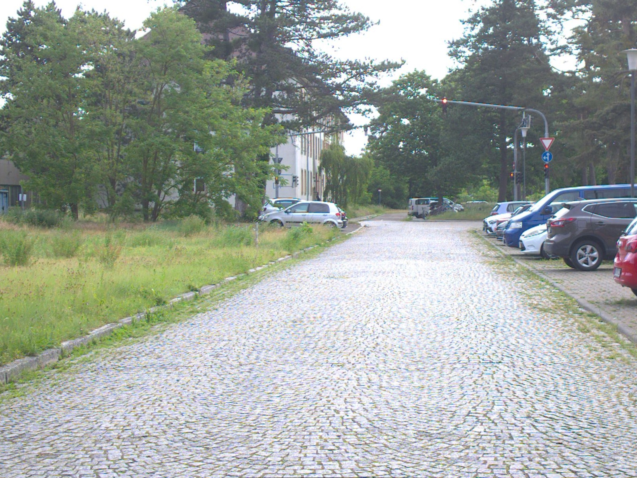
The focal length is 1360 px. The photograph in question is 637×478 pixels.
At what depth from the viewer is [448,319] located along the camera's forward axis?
54.6 feet

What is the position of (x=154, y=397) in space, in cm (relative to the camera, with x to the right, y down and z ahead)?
(-127, 122, 1059)

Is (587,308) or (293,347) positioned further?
(587,308)

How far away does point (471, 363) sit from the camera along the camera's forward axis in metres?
12.5

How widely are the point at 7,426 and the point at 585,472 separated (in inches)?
160

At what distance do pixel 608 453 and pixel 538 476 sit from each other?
2.99 ft

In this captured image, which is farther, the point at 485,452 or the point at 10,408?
the point at 10,408

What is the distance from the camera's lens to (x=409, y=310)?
17852 mm

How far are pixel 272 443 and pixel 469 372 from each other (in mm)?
3889

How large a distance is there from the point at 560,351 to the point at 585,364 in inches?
32.0

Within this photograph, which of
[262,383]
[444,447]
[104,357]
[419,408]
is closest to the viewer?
[444,447]

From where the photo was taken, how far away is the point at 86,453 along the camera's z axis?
27.6ft

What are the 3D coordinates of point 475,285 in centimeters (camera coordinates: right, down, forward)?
(266, 79, 2312)

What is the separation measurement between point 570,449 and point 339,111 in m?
72.0

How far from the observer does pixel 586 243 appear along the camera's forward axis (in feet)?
98.4

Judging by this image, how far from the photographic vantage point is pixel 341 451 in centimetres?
821

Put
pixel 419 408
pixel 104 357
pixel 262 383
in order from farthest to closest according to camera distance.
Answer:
pixel 104 357 → pixel 262 383 → pixel 419 408

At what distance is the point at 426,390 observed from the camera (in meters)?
10.8

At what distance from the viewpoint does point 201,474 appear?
769 centimetres

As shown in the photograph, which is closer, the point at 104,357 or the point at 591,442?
the point at 591,442

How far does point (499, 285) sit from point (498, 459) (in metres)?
15.6

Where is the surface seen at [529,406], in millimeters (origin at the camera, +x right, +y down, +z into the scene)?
(1545, 1222, 9992)

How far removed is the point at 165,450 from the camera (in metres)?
8.37
